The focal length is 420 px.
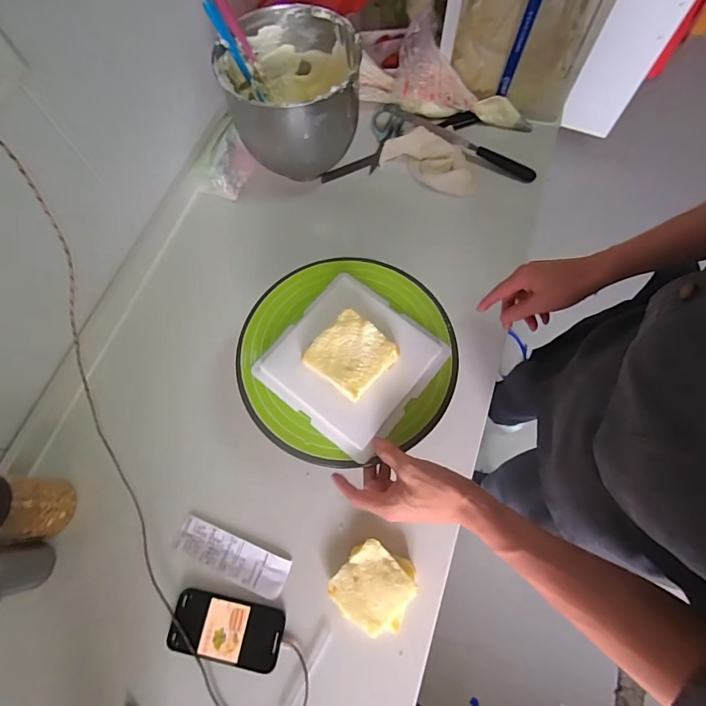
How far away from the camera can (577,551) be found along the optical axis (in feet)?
1.232

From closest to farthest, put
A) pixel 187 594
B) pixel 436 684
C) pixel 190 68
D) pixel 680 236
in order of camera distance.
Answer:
pixel 680 236 → pixel 187 594 → pixel 190 68 → pixel 436 684

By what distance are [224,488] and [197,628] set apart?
0.613 feet

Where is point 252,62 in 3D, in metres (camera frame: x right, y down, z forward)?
(-0.169, -0.487, 0.697)

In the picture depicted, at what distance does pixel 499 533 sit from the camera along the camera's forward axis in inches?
15.33

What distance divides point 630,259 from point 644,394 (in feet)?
0.744

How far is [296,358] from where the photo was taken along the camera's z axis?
548 mm

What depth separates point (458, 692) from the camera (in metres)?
1.179

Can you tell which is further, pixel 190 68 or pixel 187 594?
pixel 190 68

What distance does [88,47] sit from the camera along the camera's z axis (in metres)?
0.651

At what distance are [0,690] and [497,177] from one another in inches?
42.81

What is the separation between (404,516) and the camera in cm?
44.2

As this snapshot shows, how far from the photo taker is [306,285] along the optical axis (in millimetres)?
589

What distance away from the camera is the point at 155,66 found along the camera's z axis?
72.2cm

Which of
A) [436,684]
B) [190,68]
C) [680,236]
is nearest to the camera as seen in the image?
[680,236]

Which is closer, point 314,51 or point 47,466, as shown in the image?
point 47,466

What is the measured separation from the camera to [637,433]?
29.8cm

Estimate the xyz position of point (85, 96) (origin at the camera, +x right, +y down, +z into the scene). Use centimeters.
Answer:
(-43.0, -41.2, 66.7)

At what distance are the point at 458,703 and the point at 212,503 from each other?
105.8 cm

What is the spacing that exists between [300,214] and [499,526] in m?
0.665

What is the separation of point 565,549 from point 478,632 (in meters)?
1.069

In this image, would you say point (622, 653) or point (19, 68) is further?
point (19, 68)

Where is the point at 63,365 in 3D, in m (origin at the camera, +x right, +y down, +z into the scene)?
(-0.433, 0.018, 0.621)
